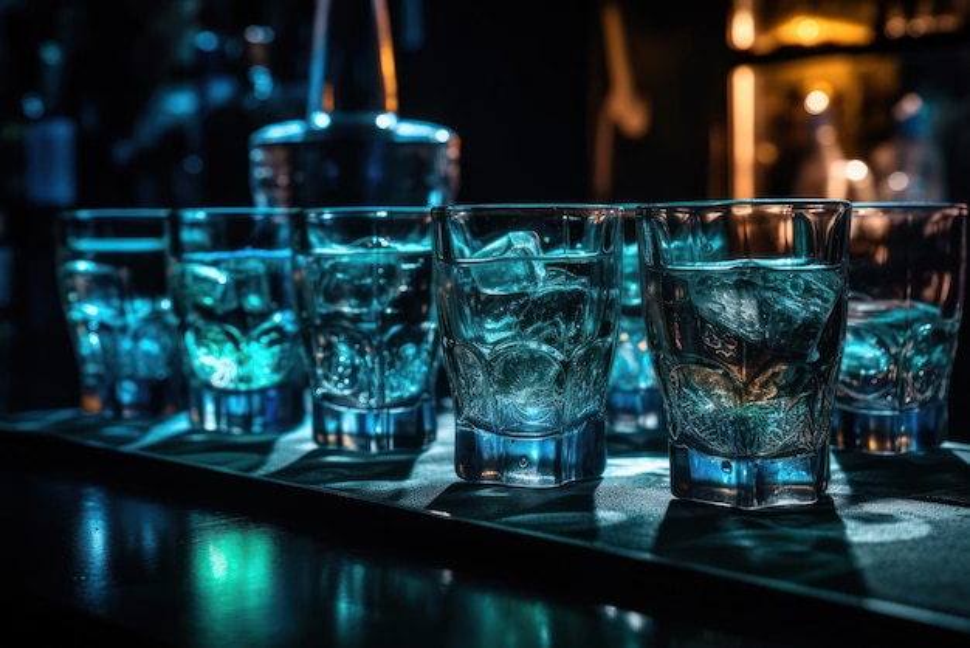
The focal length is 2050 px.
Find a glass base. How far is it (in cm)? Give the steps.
Pixel: (749, 478)
Endpoints: (671, 476), (828, 481)
Size in the image = sqrt((828 - 671)^2 + (481 - 476)^2) = 157 px
Actual size ≈ 4.9 cm
Distance from the camera = focal length * actual size / size in the image = 2050 * 4.9 / 157 = 64.0 cm
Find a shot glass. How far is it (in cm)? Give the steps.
Pixel: (746, 341)
Endpoints: (742, 202), (752, 506)
Size in the image = sqrt((752 - 742)^2 + (506 - 202)^2) = 304 px
Actual size ≈ 9.5 cm
Distance from the camera = focal length * actual size / size in the image = 2050 * 9.5 / 304 = 64.1 cm
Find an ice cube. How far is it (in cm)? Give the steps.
Pixel: (510, 264)
Endpoints: (476, 282), (541, 247)
Size in the image = sqrt((541 - 476)^2 + (282 - 247)^2) = 74 px
Actual size ≈ 2.4 cm
Distance from the camera = focal length * actual size / size in the image = 2050 * 2.4 / 74 = 66.5 cm
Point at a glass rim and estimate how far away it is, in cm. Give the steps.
Pixel: (742, 203)
Endpoints: (636, 205), (851, 202)
Size in the image = sqrt((851 - 636)^2 + (205 - 202)^2) = 215 px
Actual size ≈ 6.7 cm
Distance from the camera = focal length * actual size / size in the image = 2050 * 6.7 / 215 = 63.9 cm
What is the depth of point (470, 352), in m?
0.687
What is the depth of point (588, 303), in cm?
67.7
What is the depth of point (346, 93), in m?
0.962
